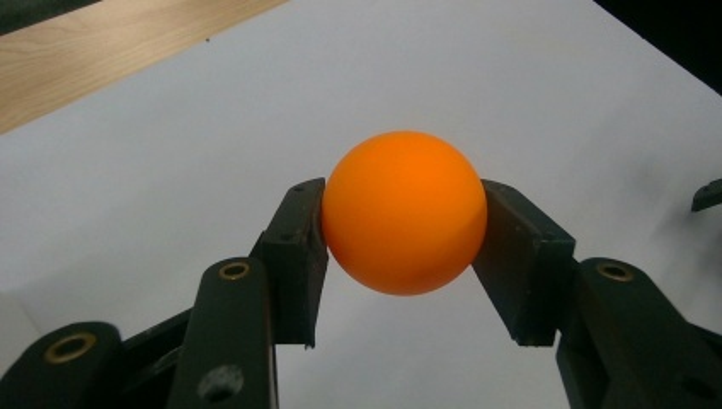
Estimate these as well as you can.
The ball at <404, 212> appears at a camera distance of 8 cm.
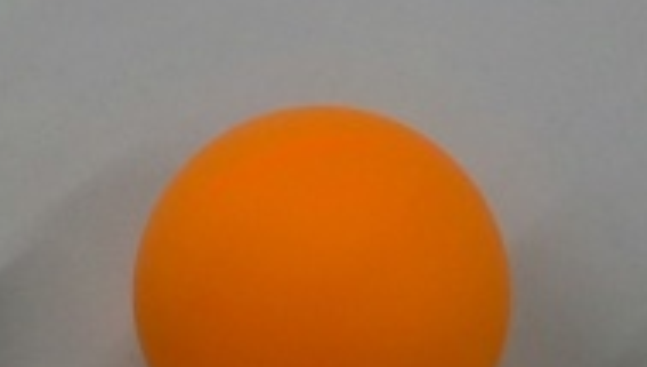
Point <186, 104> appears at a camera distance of 12 cm.
